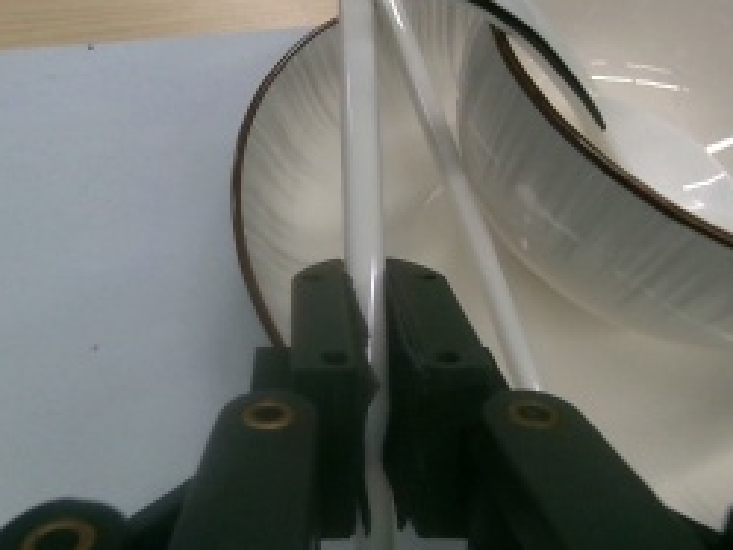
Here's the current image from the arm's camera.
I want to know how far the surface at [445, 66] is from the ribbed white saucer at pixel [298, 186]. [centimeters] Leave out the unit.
6.7
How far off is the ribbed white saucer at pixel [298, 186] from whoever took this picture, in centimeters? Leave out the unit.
17.5
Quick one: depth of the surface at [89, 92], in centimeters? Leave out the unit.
19.5
